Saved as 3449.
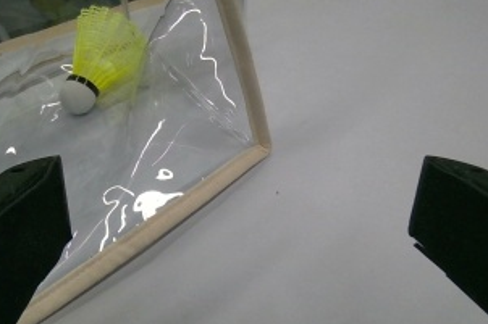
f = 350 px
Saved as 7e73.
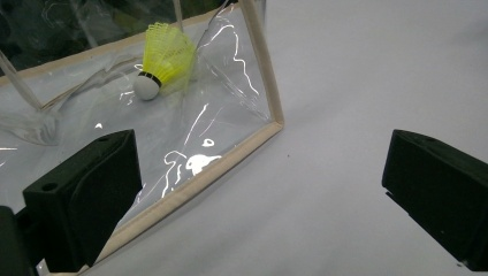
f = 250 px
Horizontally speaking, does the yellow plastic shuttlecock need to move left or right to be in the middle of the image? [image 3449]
right
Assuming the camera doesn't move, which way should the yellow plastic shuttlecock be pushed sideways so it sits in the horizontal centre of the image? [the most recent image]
right
